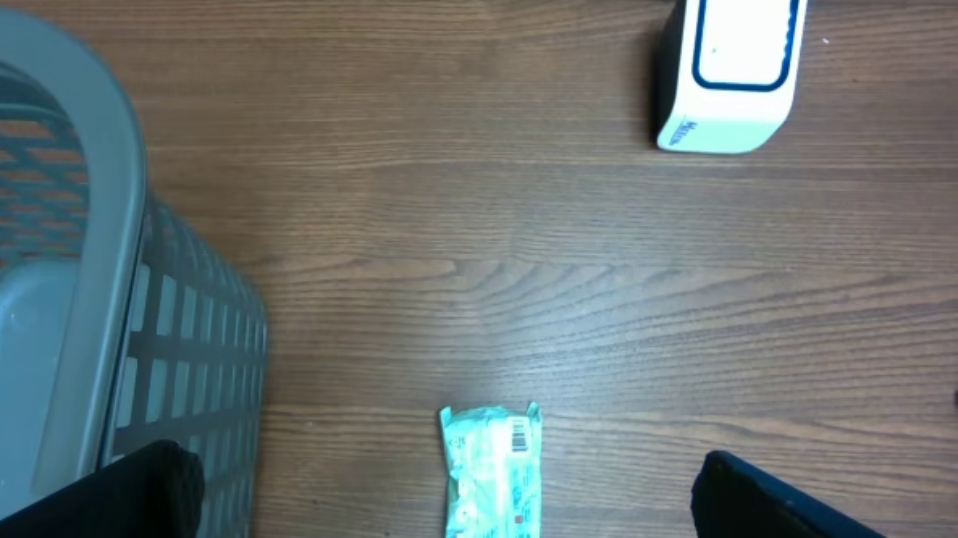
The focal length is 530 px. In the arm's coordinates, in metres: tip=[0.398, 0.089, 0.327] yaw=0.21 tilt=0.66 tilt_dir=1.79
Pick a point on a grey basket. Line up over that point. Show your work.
Grey basket: pixel (21, 238)
Going straight down, the gripper lands at: (444, 413)
Gap right in the image ≈ -0.299 m
Gap up in the image ≈ 0.119 m
Image right, in the arm's axes = (cos(yaw), sin(yaw)) = (cos(0.21), sin(0.21)) = (0.978, 0.208)
Image up, in the arm's axes = (-sin(yaw), cos(yaw)) = (-0.208, 0.978)
Move = gap right × image right + gap up × image up = -0.299 × (0.978, 0.208) + 0.119 × (-0.208, 0.978) = (-0.317, 0.054) m
New position = tip + move = (0.398, 0.089) + (-0.317, 0.054) = (0.081, 0.143) m
Length of the move = √((-0.317)² + 0.054²) = 0.322 m
Lined up to begin with (within 0.02 m)? 0.322 ≥ 0.02, so no
